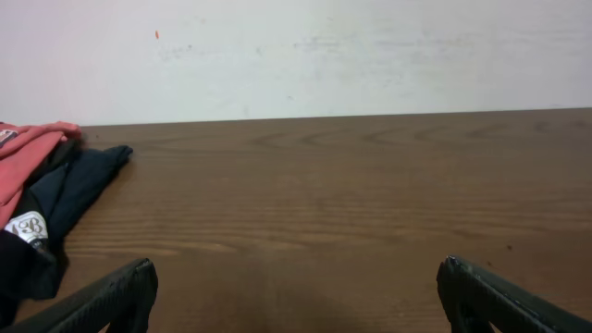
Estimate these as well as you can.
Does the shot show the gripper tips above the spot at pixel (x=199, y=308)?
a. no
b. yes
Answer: b. yes
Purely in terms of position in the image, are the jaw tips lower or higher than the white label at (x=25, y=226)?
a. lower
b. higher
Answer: a. lower
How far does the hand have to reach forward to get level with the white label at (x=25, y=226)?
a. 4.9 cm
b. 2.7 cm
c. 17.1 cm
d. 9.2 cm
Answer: c. 17.1 cm
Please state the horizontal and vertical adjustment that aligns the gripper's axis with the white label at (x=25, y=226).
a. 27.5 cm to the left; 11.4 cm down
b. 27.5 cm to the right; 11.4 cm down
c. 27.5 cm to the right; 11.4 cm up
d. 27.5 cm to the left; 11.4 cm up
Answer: a. 27.5 cm to the left; 11.4 cm down
